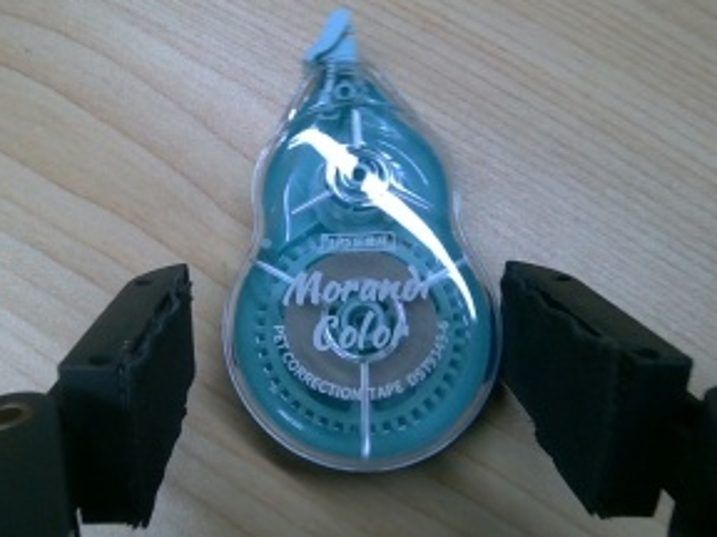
Estimate the distance between the camera and point (516, 416). Answer in a sentence.
Answer:
In this image, the depth of point (516, 416) is roughly 113 mm.
how far is point (474, 33) from point (192, 152) in real life
Answer in a sentence.
Answer:
Between point (192, 152) and point (474, 33), the distance is 74 mm.
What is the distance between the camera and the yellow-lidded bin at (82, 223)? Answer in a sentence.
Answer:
I don't see a yellow-lidded bin.
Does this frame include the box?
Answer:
no
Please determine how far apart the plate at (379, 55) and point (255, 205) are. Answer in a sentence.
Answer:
I don't see a plate.
Give a pixel on the teal correction tape, and its distance along the optical axis in millimeters.
Answer:
(359, 324), 93 mm
